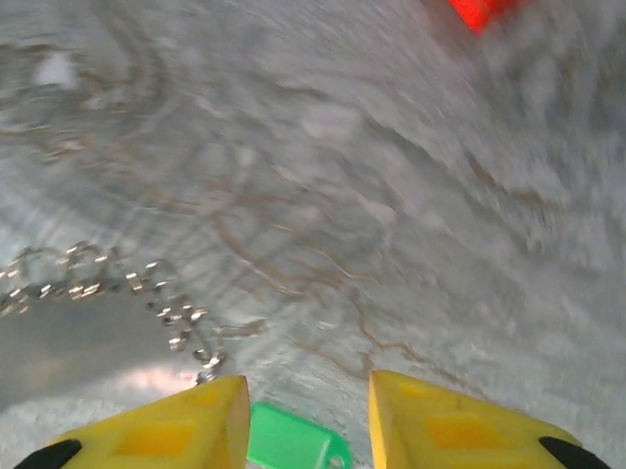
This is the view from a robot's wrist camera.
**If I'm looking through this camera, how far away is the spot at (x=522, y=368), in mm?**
155

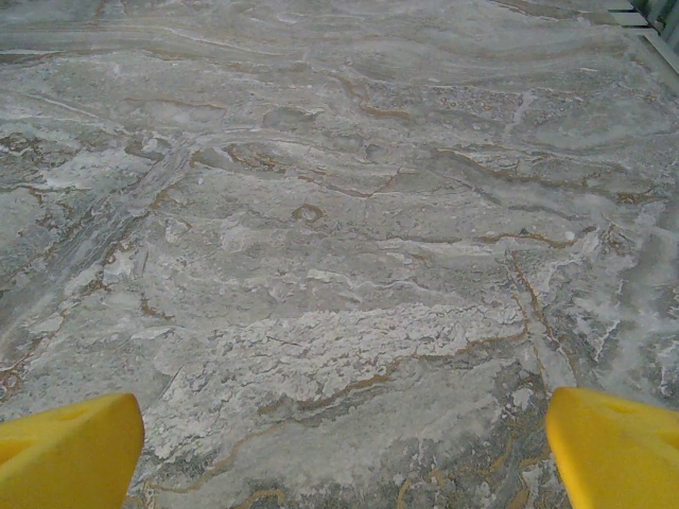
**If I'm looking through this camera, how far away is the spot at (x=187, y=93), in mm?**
263

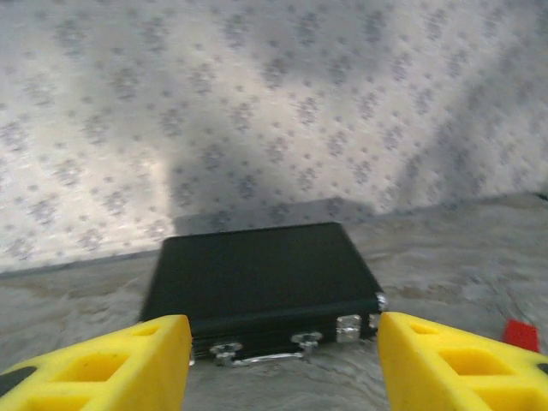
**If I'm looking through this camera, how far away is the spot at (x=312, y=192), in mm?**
665

